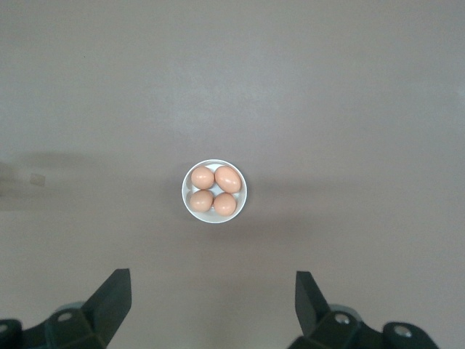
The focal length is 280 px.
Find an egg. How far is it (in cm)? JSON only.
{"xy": [228, 181], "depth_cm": 51.3}
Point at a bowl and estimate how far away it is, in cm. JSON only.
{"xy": [211, 216], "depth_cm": 53.0}
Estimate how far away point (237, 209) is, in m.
0.53
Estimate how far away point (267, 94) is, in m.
0.53
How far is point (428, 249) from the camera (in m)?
0.57
